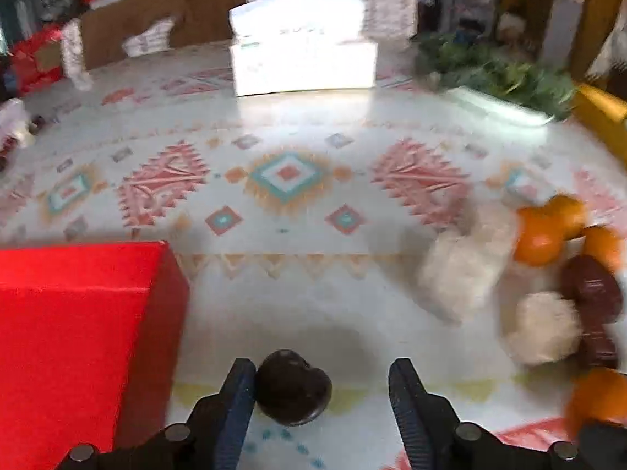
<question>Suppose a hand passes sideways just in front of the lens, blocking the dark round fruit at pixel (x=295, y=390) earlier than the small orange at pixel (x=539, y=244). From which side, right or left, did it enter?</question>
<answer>left</answer>
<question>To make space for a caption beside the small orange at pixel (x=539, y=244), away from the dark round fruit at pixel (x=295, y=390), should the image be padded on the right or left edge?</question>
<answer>right</answer>
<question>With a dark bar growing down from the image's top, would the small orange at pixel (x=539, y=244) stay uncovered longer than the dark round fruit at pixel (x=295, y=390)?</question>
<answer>no</answer>
